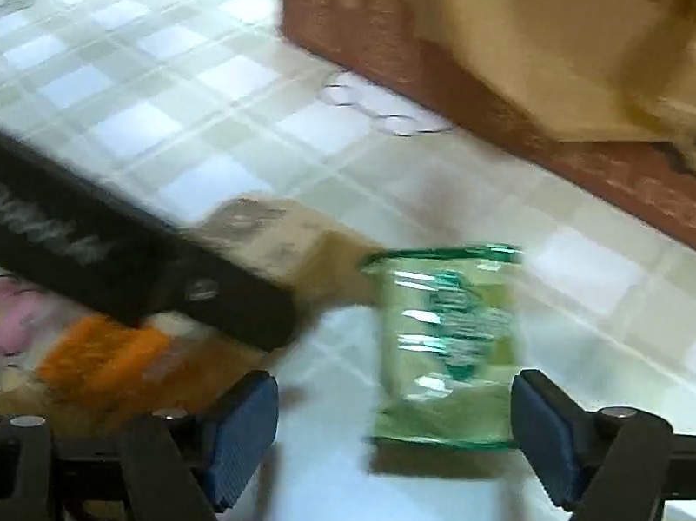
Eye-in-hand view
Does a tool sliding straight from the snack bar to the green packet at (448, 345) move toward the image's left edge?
no
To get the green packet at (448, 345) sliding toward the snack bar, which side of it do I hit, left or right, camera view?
right
